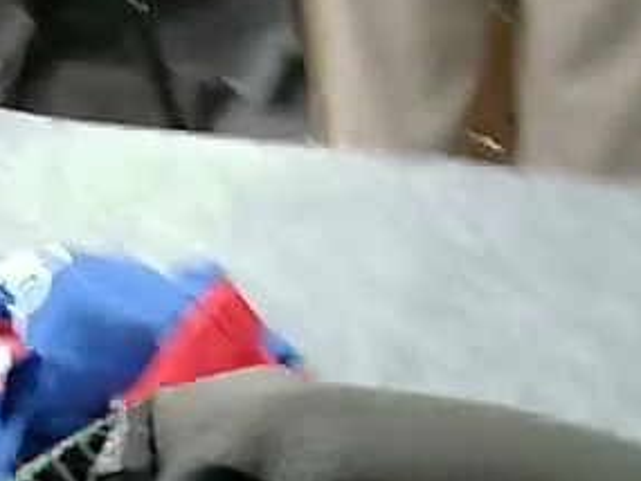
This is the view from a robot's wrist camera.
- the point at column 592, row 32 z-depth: 88.8 cm
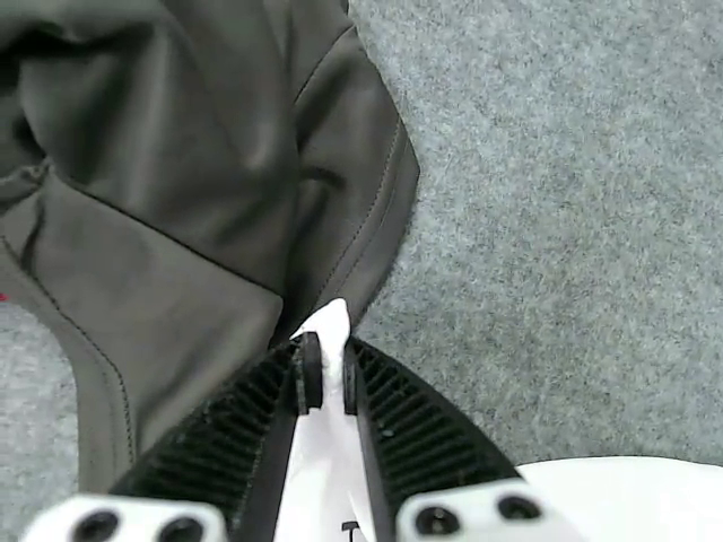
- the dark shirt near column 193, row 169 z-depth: 13.2 cm
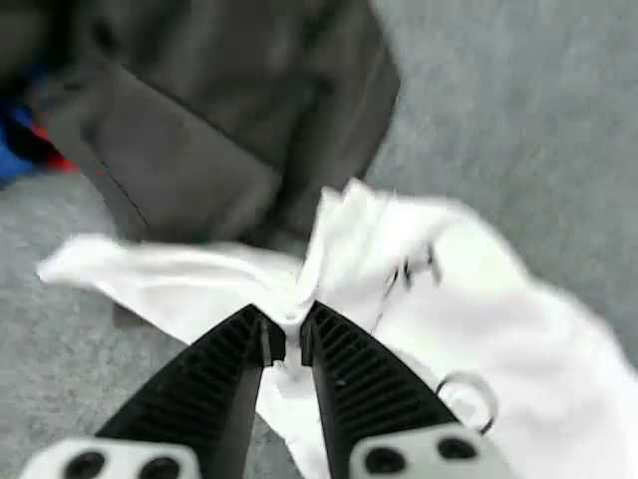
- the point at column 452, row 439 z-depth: 7.5 cm
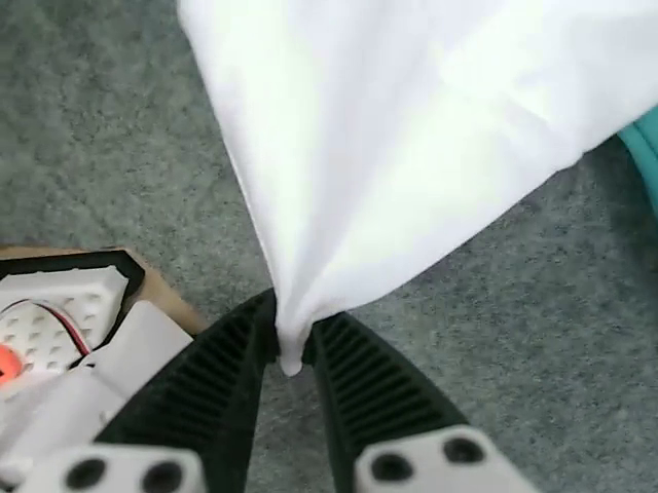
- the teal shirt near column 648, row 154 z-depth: 15.8 cm
